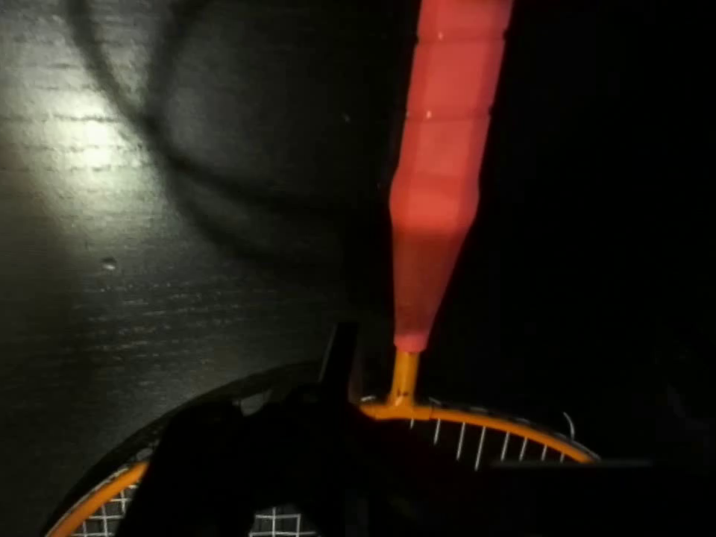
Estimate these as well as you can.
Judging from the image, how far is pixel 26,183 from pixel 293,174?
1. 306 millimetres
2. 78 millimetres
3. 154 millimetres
2
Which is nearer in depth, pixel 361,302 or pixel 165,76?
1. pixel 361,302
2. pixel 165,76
2
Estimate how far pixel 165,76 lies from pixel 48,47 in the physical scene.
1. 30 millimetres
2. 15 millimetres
1
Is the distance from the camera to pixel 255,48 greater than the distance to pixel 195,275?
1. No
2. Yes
1
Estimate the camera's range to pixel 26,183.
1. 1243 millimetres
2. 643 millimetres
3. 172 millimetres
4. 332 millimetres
3
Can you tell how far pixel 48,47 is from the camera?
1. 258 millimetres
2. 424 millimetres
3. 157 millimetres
3
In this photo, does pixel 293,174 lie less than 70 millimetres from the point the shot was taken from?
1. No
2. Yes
1
